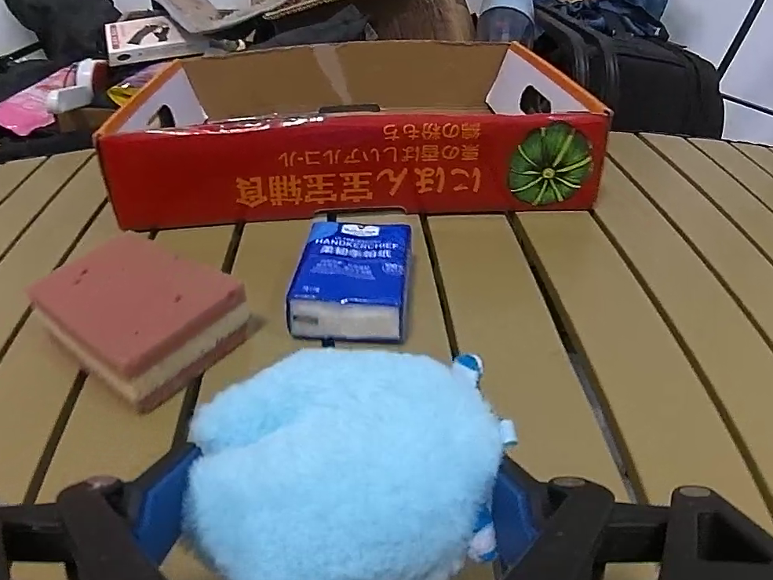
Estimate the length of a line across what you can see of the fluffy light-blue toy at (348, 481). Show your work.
True span ≈ 6.3 cm
Edge pixels: (189, 476), (493, 487)
Span in the image = √((493 - 189)² + (487 - 476)²) = 304 px
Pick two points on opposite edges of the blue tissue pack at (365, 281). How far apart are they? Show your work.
True span ≈ 5.4 cm
Edge pixels: (292, 278), (409, 284)
Span in the image = √((409 - 292)² + (284 - 278)²) = 117 px
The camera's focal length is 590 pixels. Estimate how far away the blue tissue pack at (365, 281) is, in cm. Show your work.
Distance = focal length · true span / span in the image = 590 · 5.4 / 117 = 27.2 cm
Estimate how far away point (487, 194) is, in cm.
36.0
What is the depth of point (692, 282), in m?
0.297
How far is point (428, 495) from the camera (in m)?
0.108
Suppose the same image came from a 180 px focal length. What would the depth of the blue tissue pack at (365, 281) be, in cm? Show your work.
Distance = focal length · true span / span in the image = 180 · 5.4 / 117 = 8.3 cm
